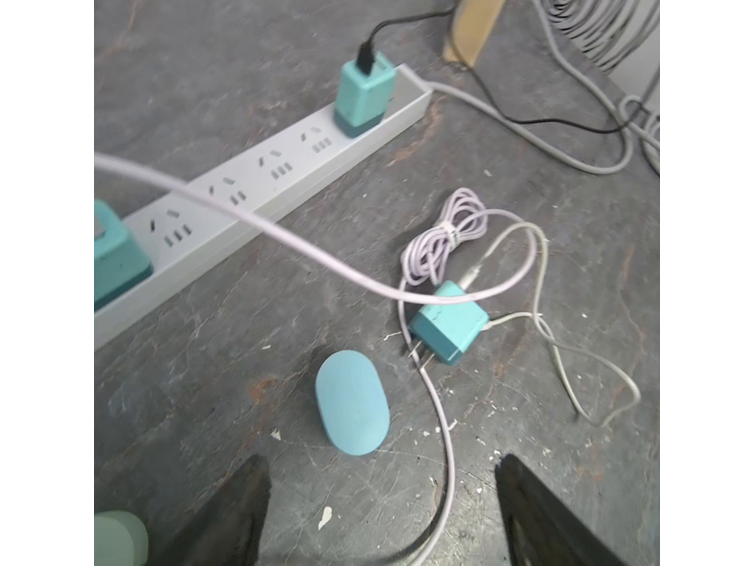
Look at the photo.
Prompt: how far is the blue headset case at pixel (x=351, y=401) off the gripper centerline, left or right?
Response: left by 1.8 cm

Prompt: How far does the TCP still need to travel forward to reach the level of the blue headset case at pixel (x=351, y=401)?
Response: 8.1 cm

